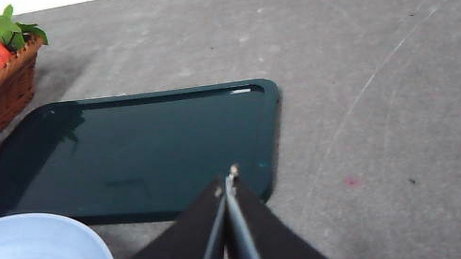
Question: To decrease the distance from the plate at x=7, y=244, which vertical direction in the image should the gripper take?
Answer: down

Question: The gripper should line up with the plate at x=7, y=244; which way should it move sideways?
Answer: left

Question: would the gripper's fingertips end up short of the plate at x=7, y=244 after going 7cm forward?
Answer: Yes

